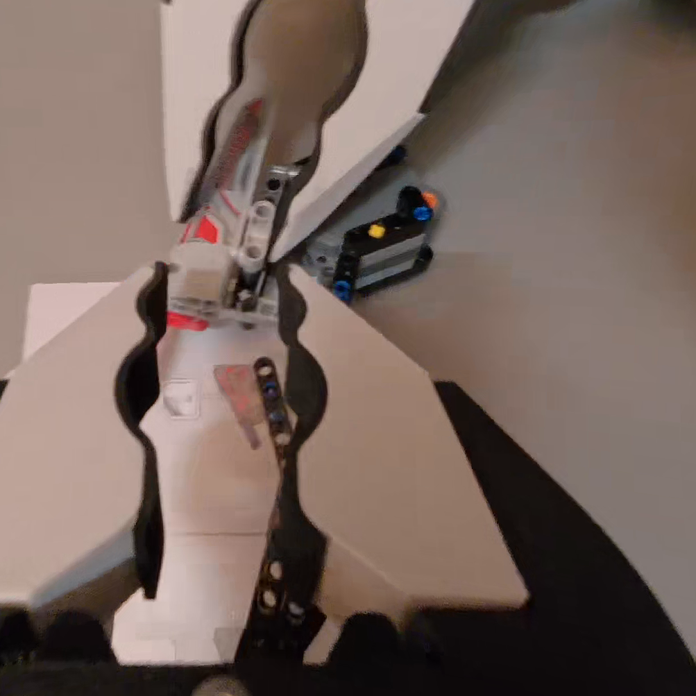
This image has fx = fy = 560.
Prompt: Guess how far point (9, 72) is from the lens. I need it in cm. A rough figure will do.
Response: 23

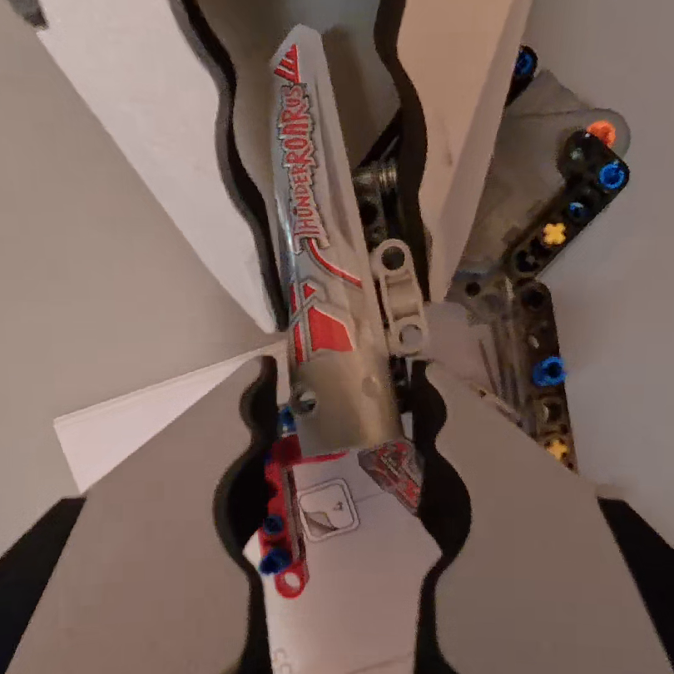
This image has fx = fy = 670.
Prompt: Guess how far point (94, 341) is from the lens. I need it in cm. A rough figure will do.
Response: 19

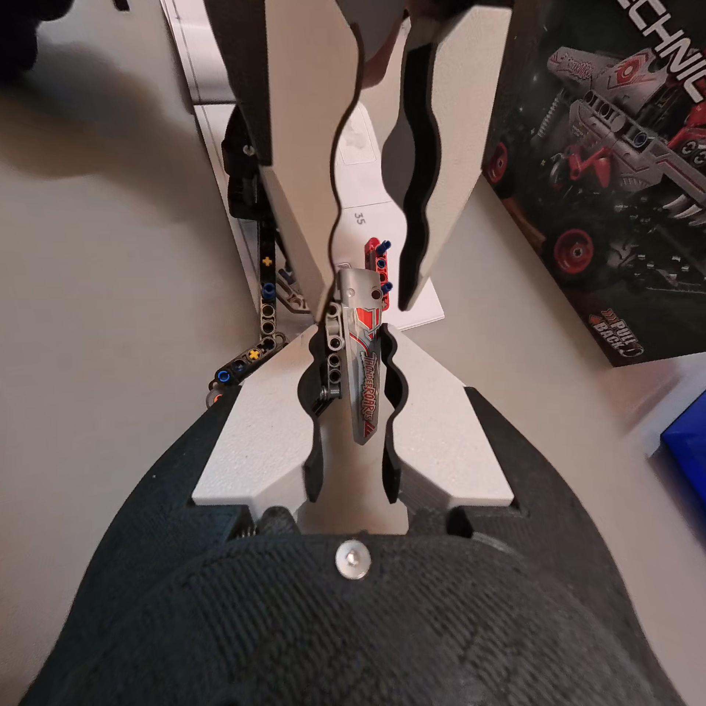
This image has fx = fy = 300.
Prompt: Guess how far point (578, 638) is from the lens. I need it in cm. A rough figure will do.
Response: 4

